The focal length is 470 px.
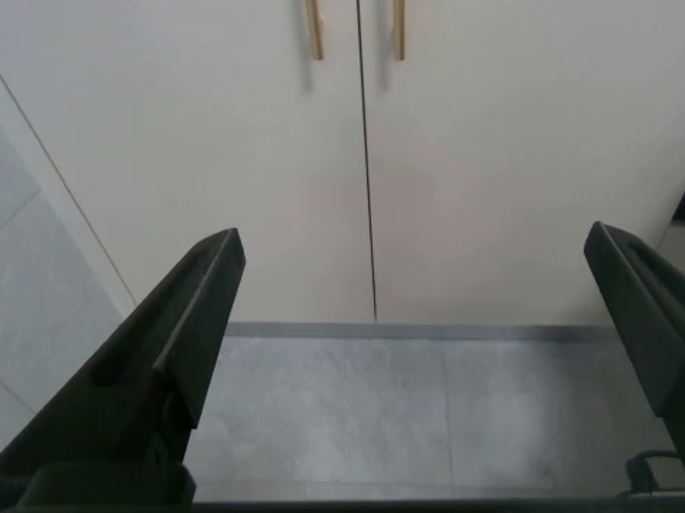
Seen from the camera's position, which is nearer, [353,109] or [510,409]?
[353,109]

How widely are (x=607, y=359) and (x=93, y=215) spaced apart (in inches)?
34.91

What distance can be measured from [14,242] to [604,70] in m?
0.711

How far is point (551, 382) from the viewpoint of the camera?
79.5cm

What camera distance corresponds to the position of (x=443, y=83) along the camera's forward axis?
0.477m

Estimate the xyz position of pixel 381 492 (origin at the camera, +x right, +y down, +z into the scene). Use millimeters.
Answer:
(60, 358, 687)

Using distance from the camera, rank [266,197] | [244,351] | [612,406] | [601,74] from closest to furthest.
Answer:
[601,74], [266,197], [612,406], [244,351]

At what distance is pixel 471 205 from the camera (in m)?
0.588

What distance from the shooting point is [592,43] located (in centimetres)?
43.2

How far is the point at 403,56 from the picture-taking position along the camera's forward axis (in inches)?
17.63

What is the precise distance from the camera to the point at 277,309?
0.781 m

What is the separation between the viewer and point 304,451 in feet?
2.455

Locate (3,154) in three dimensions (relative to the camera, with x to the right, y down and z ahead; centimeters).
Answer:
(-40.2, -12.1, 58.1)

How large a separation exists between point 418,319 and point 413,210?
24.2 centimetres

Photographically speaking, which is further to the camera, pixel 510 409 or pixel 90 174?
pixel 510 409

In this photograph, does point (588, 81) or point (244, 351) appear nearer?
point (588, 81)

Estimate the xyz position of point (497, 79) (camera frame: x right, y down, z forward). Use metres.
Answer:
(0.161, -0.185, 0.467)

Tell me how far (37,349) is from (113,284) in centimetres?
15.5

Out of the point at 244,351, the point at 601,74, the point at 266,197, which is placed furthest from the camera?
the point at 244,351

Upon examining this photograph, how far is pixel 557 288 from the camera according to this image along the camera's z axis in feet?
2.249

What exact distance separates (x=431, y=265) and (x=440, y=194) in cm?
13.2

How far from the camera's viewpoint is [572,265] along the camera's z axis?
0.647m

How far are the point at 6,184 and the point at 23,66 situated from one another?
0.152 meters
